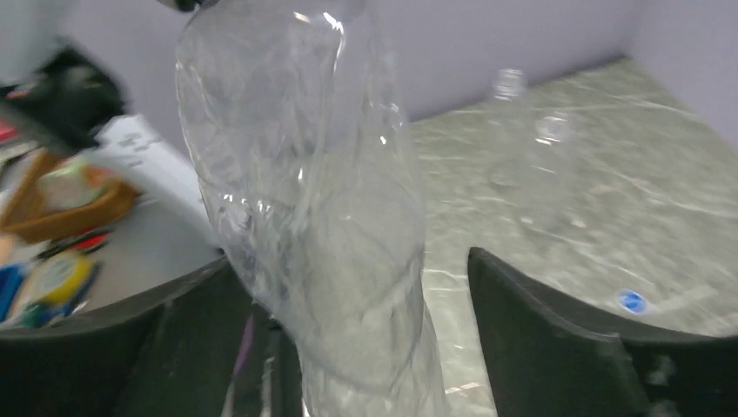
**Which one's nearer, the spot at pixel 400,61 or the spot at pixel 564,210?
1. the spot at pixel 564,210
2. the spot at pixel 400,61**
1

**How do the spot at pixel 155,91 and the spot at pixel 620,308 compare, which is closer to the camera?
1. the spot at pixel 155,91
2. the spot at pixel 620,308**
2

**depth of the spot at pixel 465,387
1. 18.8 inches
2. 28.5 inches**
1

